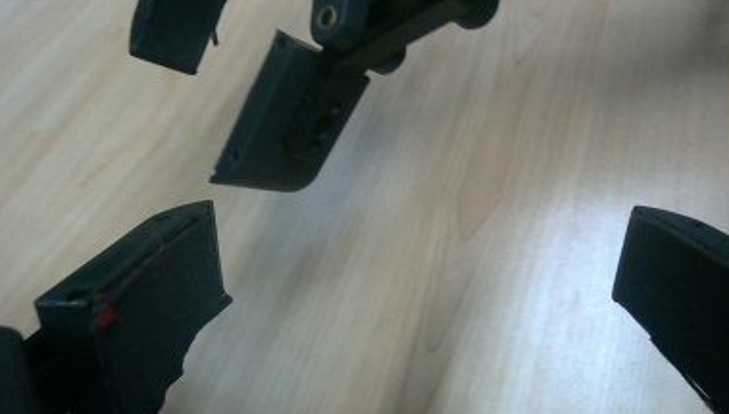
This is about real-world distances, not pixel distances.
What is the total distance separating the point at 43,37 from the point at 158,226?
0.352 metres

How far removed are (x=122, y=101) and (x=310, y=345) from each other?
21.3cm

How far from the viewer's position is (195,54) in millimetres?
160

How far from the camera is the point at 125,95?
0.946 feet

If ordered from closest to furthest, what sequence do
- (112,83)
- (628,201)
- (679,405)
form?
(679,405) → (628,201) → (112,83)

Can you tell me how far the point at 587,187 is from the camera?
0.734ft

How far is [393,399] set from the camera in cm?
18.7

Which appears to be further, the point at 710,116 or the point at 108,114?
the point at 108,114

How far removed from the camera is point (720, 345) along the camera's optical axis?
0.065m

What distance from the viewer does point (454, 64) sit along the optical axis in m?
0.272

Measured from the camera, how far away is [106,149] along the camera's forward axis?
269mm

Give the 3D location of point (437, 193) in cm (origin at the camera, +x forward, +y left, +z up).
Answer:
(23.1, -4.1, 0.7)

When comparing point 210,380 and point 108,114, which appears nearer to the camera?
point 210,380

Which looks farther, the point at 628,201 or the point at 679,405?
the point at 628,201

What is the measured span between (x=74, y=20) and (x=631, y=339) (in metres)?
0.431

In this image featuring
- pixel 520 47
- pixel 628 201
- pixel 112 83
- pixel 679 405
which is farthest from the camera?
pixel 112 83

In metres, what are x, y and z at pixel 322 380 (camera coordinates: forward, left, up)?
(0.194, 0.019, -0.080)

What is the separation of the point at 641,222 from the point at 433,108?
189mm

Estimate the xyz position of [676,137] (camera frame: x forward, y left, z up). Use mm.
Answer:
(233, -180, 40)

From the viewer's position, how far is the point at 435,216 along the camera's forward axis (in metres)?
0.225

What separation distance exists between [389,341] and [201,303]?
13.5 cm

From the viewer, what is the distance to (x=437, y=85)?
265 mm

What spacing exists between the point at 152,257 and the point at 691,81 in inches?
12.23
